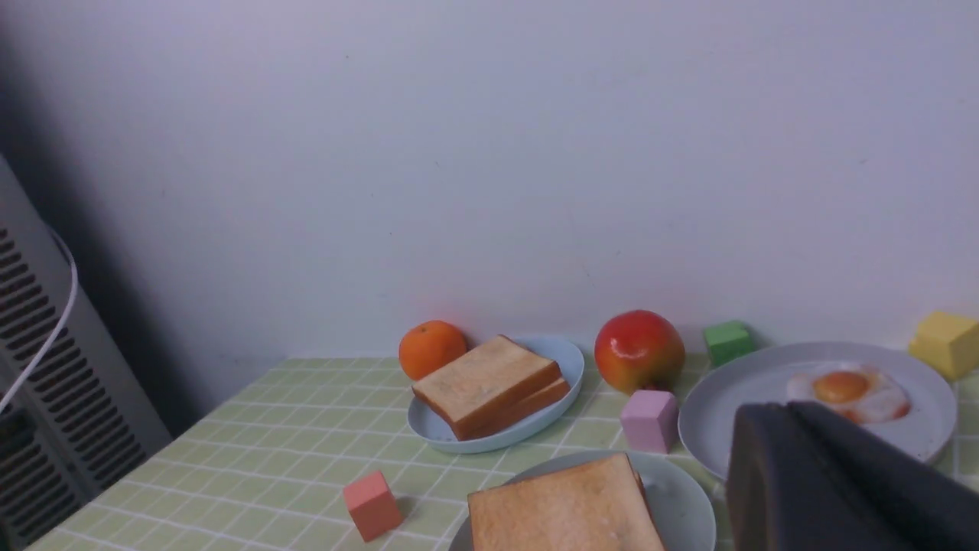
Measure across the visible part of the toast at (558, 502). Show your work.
Actual size ≈ 12.5 cm
Opposite edges: (468, 502), (645, 502)
Apparent size = 645 - 468 = 177 px
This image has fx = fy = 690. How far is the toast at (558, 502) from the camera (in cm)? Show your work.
Distance from the camera = focal length * actual size / apparent size = 690 * 12.5 / 177 = 48.7 cm
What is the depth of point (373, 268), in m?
0.85
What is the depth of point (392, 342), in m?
0.90
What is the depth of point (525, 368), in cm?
67.7
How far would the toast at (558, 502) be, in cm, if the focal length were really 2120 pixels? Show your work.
Distance from the camera = focal length * actual size / apparent size = 2120 * 12.5 / 177 = 149.7 cm
